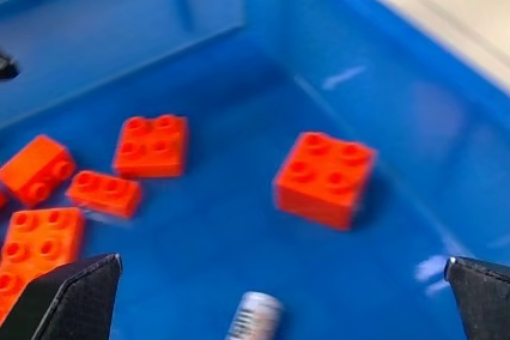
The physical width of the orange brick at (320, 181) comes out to 3.3 cm.
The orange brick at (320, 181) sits 19.3 cm from the camera.
